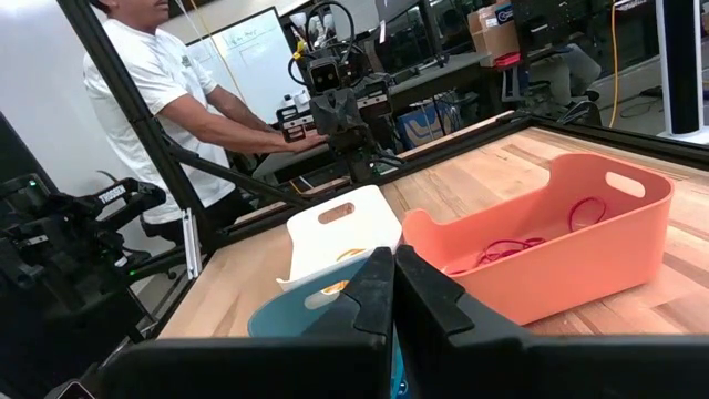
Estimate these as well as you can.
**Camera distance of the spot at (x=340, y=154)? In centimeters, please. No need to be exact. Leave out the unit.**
74

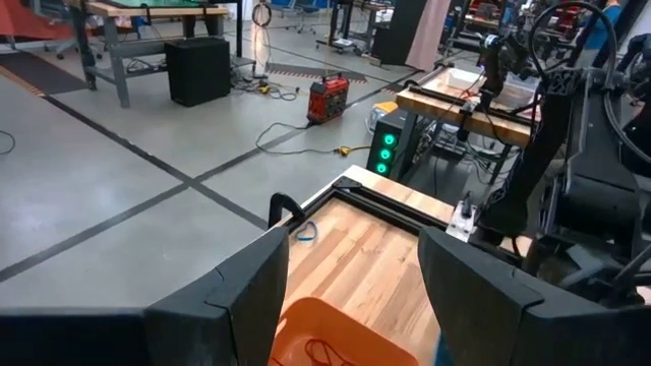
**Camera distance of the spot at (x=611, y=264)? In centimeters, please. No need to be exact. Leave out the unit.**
27

